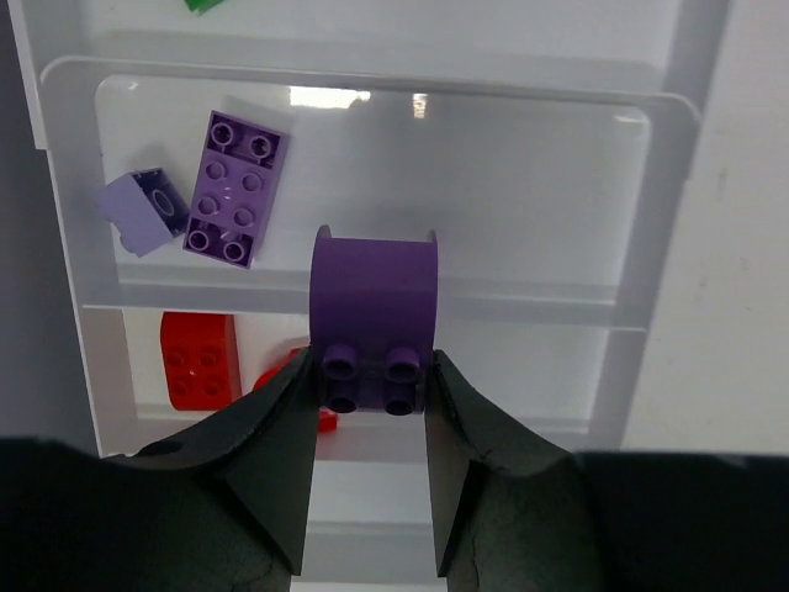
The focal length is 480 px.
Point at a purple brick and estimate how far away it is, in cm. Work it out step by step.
Pixel: (141, 202)
Opposite edges: (122, 176), (166, 243)
Span in pixels = √((166 - 122)² + (243 - 176)²) = 80 px
Physical span ≈ 3.2 cm
Depth = focal length × physical span / span in pixels = 480 × 3.2 / 80 = 19.2 cm
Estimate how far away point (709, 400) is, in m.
0.281
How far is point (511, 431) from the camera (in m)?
0.084
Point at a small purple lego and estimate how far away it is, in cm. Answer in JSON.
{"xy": [374, 289], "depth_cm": 12.3}
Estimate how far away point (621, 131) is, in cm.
22.8
